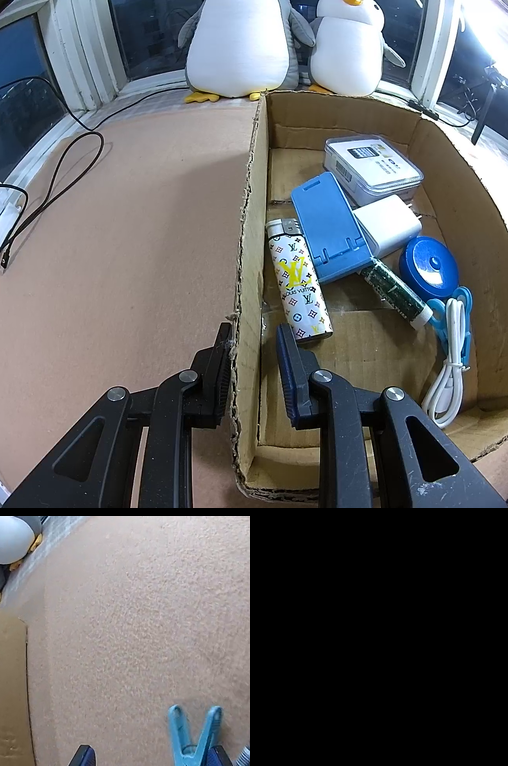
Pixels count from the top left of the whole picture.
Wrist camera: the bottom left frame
the tan carpet at x=227, y=573 distance from viewpoint (cm): 14.8
farther target (the surface at x=163, y=584, the blue clothespin at x=194, y=754): surface at x=163, y=584
Euclidean the tan carpet at x=227, y=573–the surface at x=15, y=687 (cm): 23.3
the surface at x=174, y=716 depth (cm): 13.0
distance between the blue clothespin at x=194, y=754 and the surface at x=174, y=716 (cm): 2.5
depth of the surface at x=11, y=565 (cm): 44.7
